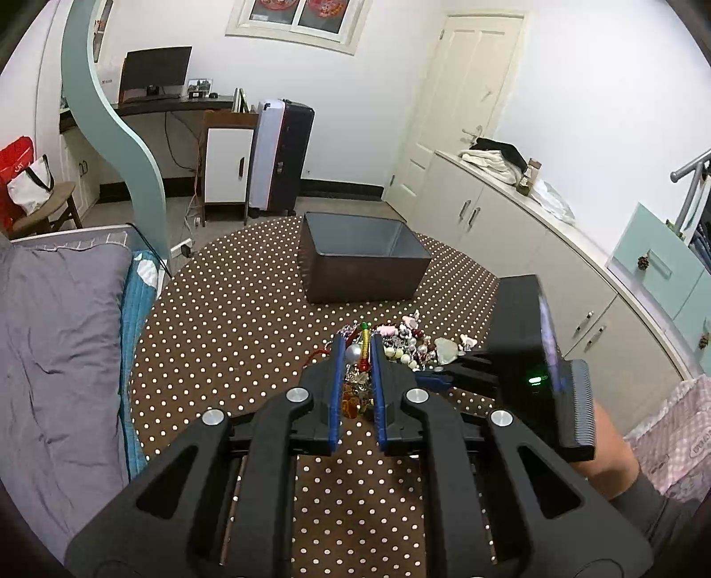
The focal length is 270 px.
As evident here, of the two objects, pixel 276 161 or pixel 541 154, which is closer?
pixel 541 154

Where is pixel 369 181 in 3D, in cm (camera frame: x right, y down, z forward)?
(12.4, -90.8, 255.2)

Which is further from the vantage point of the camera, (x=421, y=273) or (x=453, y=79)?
(x=453, y=79)

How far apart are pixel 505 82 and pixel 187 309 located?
6.658 feet

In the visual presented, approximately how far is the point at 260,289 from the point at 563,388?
0.964 ft

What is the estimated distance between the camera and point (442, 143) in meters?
1.894

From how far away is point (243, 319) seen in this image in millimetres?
257

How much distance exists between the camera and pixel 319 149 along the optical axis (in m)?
2.153

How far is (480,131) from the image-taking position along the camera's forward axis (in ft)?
5.126

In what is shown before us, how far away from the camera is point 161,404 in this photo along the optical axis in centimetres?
16.1

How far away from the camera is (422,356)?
280 mm

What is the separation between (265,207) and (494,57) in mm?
1957

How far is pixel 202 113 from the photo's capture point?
1.519 m

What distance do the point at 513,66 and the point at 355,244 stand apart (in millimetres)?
1856

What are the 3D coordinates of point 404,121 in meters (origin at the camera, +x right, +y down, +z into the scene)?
(0.437, -1.419, 2.231)

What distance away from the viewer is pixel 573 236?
87.2cm

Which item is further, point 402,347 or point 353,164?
point 353,164

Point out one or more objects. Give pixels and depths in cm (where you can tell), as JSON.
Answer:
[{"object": "polka-dot table", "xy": [231, 320], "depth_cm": 25.2}, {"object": "open dark storage box", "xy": [362, 260], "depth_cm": 28.5}, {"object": "multicoloured cord bracelet", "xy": [365, 344]}]
